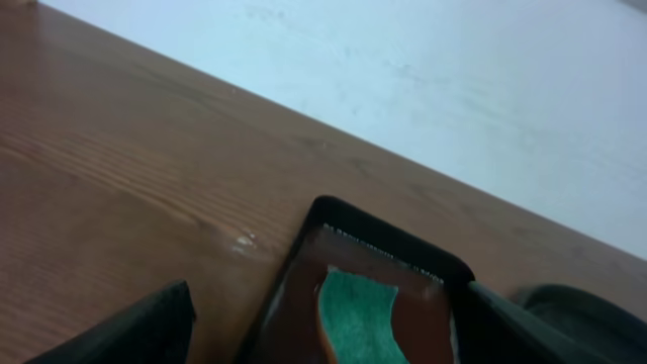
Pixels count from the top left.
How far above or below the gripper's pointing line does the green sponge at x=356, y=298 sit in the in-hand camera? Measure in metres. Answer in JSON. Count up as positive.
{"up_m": -0.135}
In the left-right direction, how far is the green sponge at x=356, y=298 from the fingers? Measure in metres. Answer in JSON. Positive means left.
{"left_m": -0.025}
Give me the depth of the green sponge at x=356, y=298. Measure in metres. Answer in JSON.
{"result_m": 0.273}
